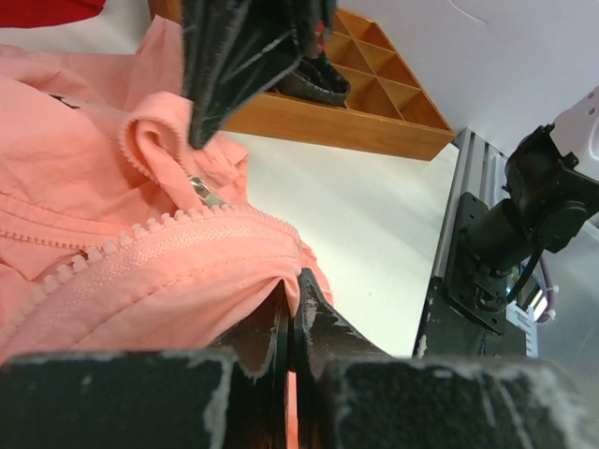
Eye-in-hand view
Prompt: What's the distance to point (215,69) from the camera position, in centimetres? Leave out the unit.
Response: 19.8

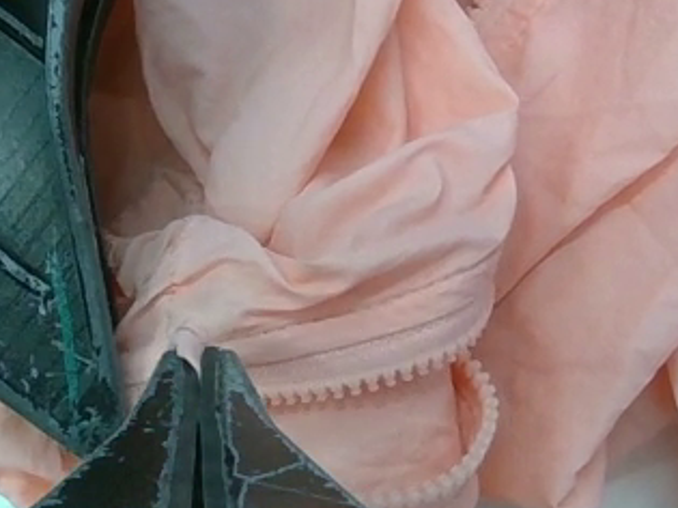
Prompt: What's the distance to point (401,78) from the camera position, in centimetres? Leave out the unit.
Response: 21.2

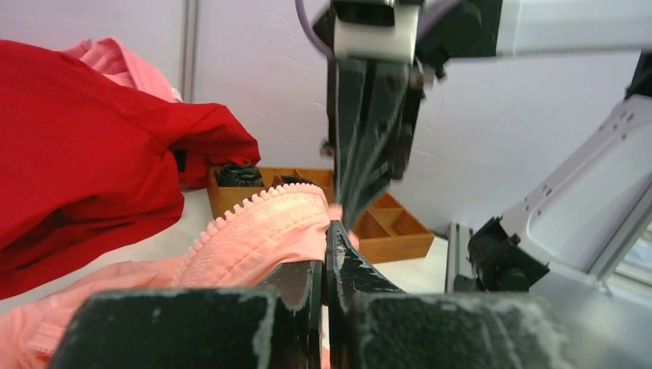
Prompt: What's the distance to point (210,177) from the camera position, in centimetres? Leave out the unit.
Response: 58.4

